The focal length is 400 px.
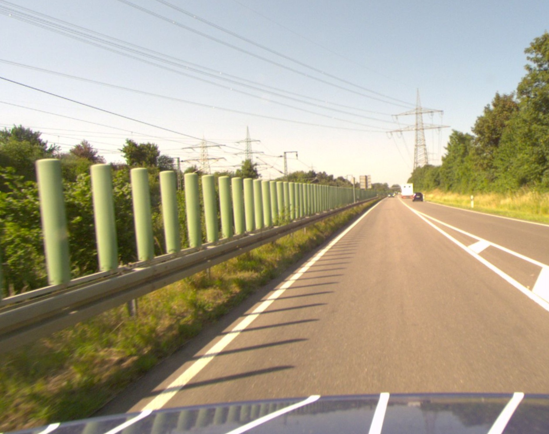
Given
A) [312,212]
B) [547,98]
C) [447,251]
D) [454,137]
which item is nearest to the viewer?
[447,251]

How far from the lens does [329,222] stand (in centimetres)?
2029

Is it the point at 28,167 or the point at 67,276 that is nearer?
the point at 67,276

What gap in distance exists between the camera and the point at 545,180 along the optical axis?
21498 millimetres

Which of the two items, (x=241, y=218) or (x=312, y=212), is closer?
(x=241, y=218)

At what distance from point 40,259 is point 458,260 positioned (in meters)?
7.54

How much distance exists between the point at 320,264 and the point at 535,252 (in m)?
5.44

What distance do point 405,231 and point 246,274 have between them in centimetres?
912

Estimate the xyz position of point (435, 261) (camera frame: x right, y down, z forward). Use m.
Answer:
(3.76, 1.07, 8.67)

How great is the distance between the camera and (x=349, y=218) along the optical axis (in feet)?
76.3

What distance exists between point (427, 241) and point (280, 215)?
4.77 metres

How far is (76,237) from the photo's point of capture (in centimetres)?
879

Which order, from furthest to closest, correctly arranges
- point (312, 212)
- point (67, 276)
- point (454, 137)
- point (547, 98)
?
point (454, 137) > point (547, 98) > point (312, 212) > point (67, 276)

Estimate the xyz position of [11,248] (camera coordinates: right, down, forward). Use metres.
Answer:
(-4.15, 0.49, 8.21)

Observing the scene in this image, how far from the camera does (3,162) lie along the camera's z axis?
40.8m

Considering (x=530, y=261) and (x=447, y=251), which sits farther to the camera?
(x=447, y=251)

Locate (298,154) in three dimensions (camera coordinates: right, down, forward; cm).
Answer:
(331, -746, 4831)

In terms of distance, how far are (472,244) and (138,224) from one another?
30.3 ft

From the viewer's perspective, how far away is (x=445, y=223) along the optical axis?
58.5 feet

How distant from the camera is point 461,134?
2201 inches

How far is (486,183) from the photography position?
39119mm

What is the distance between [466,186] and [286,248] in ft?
145

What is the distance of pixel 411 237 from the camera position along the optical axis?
13545mm
